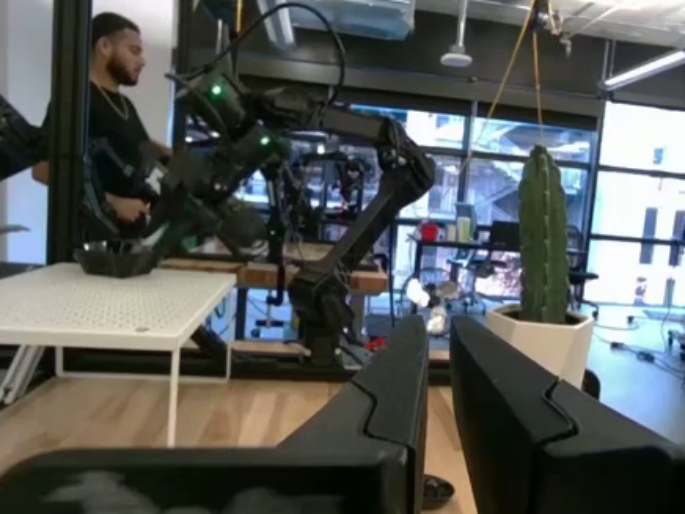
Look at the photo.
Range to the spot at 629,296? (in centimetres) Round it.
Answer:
around 465 cm
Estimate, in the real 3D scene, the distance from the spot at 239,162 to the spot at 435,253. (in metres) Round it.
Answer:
around 4.16 m
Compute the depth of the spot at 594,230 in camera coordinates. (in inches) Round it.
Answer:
around 182 in
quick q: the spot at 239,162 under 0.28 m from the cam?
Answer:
no
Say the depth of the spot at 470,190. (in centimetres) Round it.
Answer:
around 463 cm
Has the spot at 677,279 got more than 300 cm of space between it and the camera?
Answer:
yes
